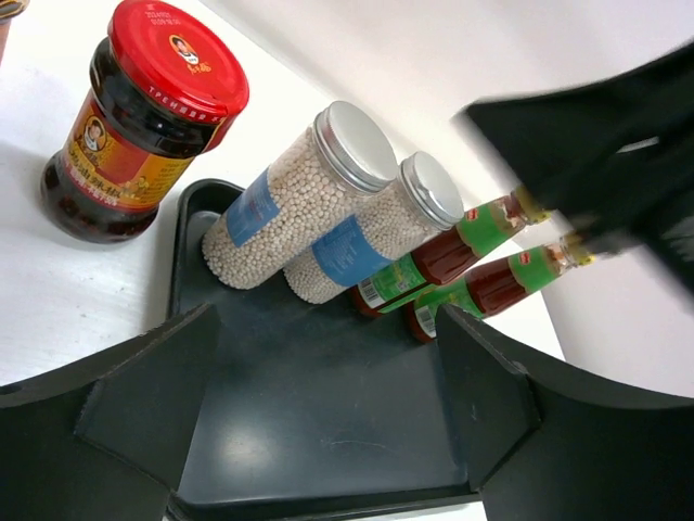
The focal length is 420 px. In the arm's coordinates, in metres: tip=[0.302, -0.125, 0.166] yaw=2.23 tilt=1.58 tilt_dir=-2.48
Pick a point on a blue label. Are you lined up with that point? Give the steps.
Blue label: pixel (254, 208)
Going straight down, the gripper lands at: (144, 425)
Gap right in the picture ~ 0.004 m
Gap up in the picture ~ 0.120 m
Picture right, in the arm's axes = (cos(yaw), sin(yaw)) = (cos(2.23), sin(2.23)) = (-0.612, 0.790)
Picture up, in the arm's axes = (-sin(yaw), cos(yaw)) = (-0.790, -0.612)
Move = gap right * picture right + gap up * picture up = 0.004 * (-0.612, 0.790) + 0.120 * (-0.790, -0.612) = (-0.097, -0.070) m
New position = tip + move = (0.302, -0.125) + (-0.097, -0.070) = (0.205, -0.195) m
Length of the move = sqrt((-0.097)**2 + (-0.070)**2) = 0.120 m
Lined up (within 0.02 m)? 0.120 >= 0.02, so no
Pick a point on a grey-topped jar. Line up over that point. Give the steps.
Grey-topped jar: pixel (341, 162)
Going straight down, the gripper lands at: (144, 425)
Gap right in the picture ~ 0.014 m
Gap up in the picture ~ 0.108 m
Picture right, in the arm's axes = (cos(yaw), sin(yaw)) = (cos(2.23), sin(2.23)) = (-0.612, 0.790)
Picture up, in the arm's axes = (-sin(yaw), cos(yaw)) = (-0.790, -0.612)
Move = gap right * picture right + gap up * picture up = 0.014 * (-0.612, 0.790) + 0.108 * (-0.790, -0.612) = (-0.094, -0.055) m
New position = tip + move = (0.302, -0.125) + (-0.094, -0.055) = (0.208, -0.180) m
Length of the move = sqrt((-0.094)**2 + (-0.055)**2) = 0.109 m
Lined up before moving (within 0.02 m)? 0.109 >= 0.02, so no
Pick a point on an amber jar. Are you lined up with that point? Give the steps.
Amber jar: pixel (167, 94)
Going straight down, the gripper lands at: (144, 425)
Gap right in the picture ~ -0.074 m (measured in the arm's xy plane; from this camera angle, the point appears right of the landing spot)
Gap up in the picture ~ 0.086 m
Picture right, in the arm's axes = (cos(yaw), sin(yaw)) = (cos(2.23), sin(2.23)) = (-0.612, 0.790)
Picture up, in the arm's axes = (-sin(yaw), cos(yaw)) = (-0.790, -0.612)
Move = gap right * picture right + gap up * picture up = -0.074 * (-0.612, 0.790) + 0.086 * (-0.790, -0.612) = (-0.023, -0.111) m
New position = tip + move = (0.302, -0.125) + (-0.023, -0.111) = (0.279, -0.236) m
Length of the move = sqrt((-0.023)**2 + (-0.111)**2) = 0.113 m
Lined up (within 0.02 m)? 0.113 >= 0.02, so no
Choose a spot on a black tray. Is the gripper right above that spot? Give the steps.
Black tray: pixel (323, 423)
Going straight down, the gripper lands at: (144, 425)
Gap right in the picture ~ 0.130 m
Gap up in the picture ~ 0.032 m
Picture right, in the arm's axes = (cos(yaw), sin(yaw)) = (cos(2.23), sin(2.23)) = (-0.612, 0.790)
Picture up, in the arm's axes = (-sin(yaw), cos(yaw)) = (-0.790, -0.612)
Move = gap right * picture right + gap up * picture up = 0.130 * (-0.612, 0.790) + 0.032 * (-0.790, -0.612) = (-0.105, 0.083) m
New position = tip + move = (0.302, -0.125) + (-0.105, 0.083) = (0.197, -0.042) m
Length of the move = sqrt((-0.105)**2 + 0.083**2) = 0.134 m
Lined up (within 0.02 m)? 0.134 >= 0.02, so no
